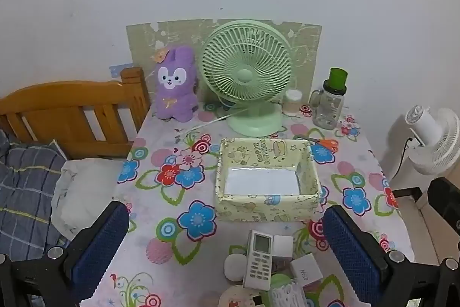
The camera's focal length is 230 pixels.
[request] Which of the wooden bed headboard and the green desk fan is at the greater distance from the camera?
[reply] wooden bed headboard
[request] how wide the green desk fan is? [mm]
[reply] 211
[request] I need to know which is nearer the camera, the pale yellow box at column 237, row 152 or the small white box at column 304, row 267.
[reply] small white box
